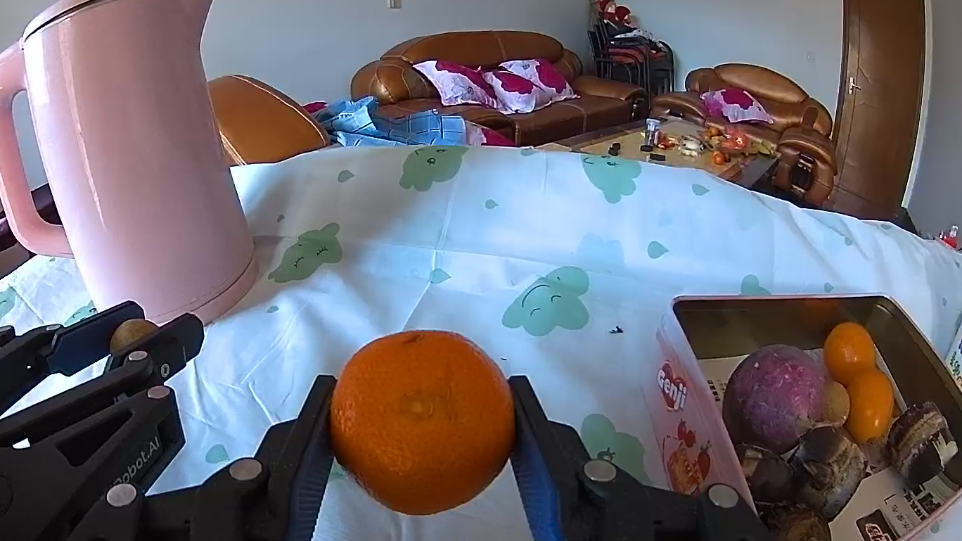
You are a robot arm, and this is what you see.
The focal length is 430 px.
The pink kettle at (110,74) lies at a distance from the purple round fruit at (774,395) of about 0.36 m.
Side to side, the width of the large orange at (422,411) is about 0.04 m.
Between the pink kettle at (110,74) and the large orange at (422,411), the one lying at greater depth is the pink kettle.
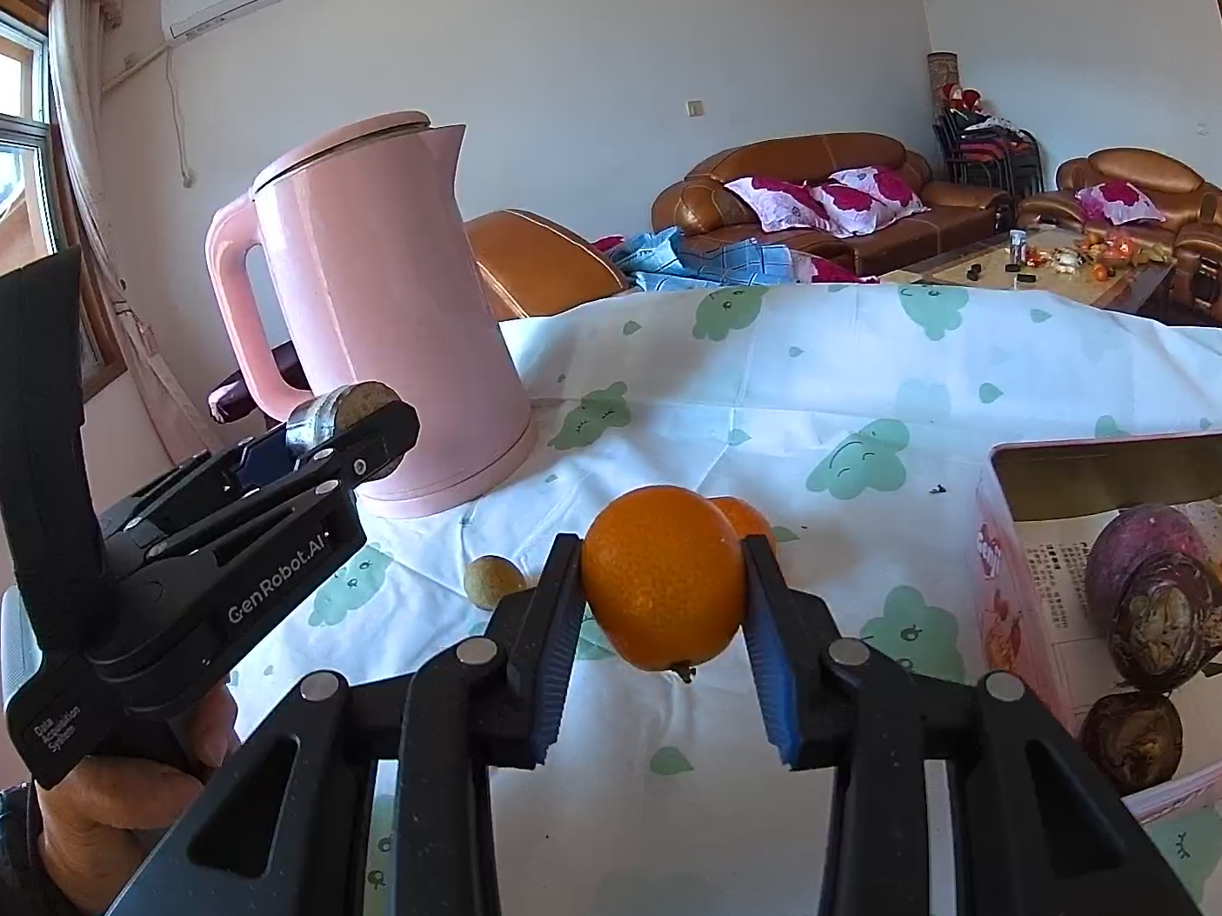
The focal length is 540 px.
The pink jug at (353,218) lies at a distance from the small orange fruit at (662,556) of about 0.25 m.
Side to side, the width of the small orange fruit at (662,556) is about 0.03 m.
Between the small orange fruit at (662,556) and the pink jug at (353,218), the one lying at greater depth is the pink jug.
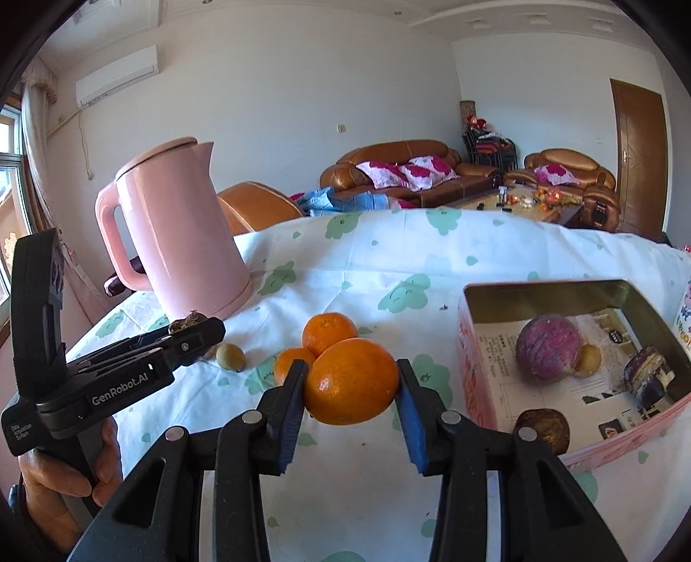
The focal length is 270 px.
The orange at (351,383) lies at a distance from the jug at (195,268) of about 0.27 m.
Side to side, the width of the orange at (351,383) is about 0.04 m.
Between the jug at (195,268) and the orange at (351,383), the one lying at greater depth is the jug.
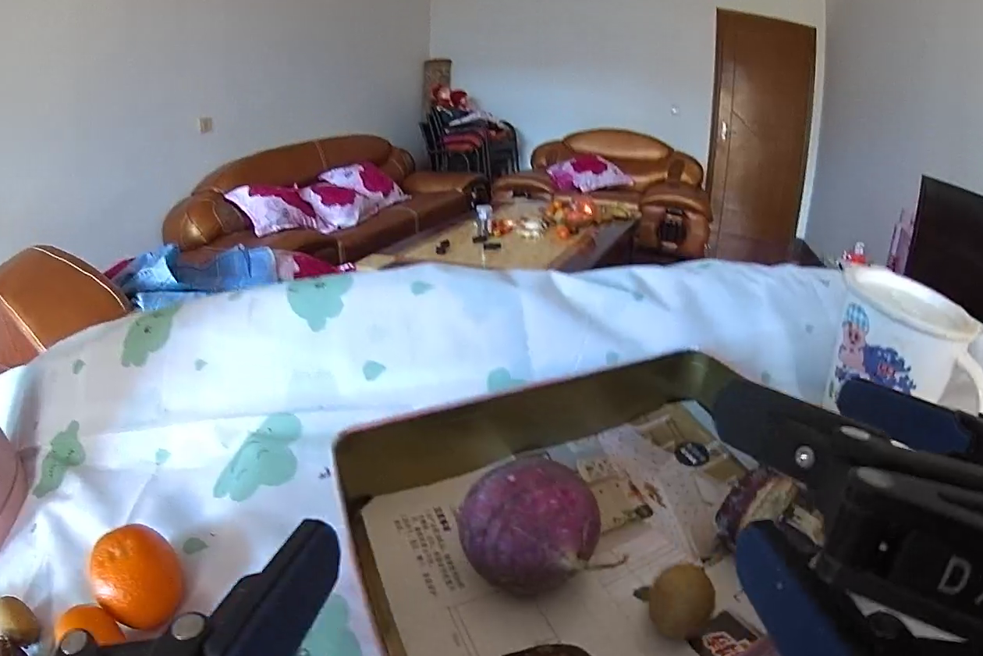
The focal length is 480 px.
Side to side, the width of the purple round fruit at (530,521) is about 0.05 m.
